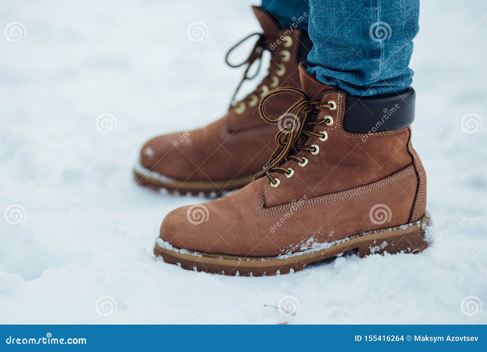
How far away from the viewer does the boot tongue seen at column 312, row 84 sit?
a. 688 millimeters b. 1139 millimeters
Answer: a
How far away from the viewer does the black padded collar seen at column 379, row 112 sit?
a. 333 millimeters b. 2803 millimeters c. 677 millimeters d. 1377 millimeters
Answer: c
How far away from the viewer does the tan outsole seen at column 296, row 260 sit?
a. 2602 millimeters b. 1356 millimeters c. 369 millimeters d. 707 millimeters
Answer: d
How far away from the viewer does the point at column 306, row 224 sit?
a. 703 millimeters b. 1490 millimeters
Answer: a
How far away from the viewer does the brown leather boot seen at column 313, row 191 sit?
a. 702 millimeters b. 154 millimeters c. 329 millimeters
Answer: a
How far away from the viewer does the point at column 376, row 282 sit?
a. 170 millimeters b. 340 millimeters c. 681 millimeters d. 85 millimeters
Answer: c
